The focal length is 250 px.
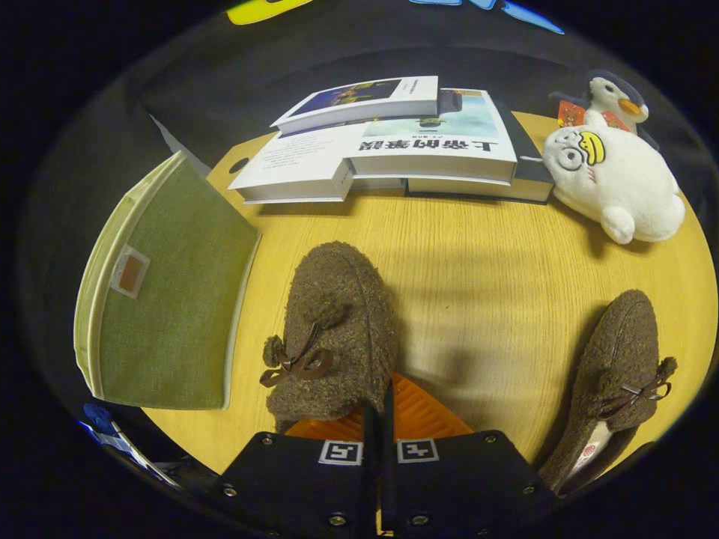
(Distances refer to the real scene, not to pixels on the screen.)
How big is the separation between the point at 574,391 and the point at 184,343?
34.5 centimetres

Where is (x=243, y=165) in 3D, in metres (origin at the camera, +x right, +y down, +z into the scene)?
(-0.270, -0.275, 0.473)

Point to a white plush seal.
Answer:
(613,180)

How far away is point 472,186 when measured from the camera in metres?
0.217

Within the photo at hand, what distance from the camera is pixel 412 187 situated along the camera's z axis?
24.4cm

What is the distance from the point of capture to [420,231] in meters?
0.240

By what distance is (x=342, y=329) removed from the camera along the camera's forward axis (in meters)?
0.119

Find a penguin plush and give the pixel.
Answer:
(613, 98)

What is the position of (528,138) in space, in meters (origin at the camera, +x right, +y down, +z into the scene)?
(0.207, -0.197, 0.213)

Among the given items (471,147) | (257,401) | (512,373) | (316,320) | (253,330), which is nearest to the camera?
(316,320)

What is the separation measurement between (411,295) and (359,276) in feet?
0.307

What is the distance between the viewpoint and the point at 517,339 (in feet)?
0.539

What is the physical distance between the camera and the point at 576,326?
0.484 ft

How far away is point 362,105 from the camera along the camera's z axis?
0.234 meters

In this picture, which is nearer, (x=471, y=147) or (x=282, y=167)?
(x=471, y=147)

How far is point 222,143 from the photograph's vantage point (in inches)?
23.68

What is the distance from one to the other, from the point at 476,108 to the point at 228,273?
37.6cm

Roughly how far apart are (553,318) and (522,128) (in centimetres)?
28.8

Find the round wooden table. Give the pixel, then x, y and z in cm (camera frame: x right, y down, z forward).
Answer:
(493, 261), at (12.2, -0.9, 20.2)

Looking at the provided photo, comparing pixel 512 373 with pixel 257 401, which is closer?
pixel 512 373
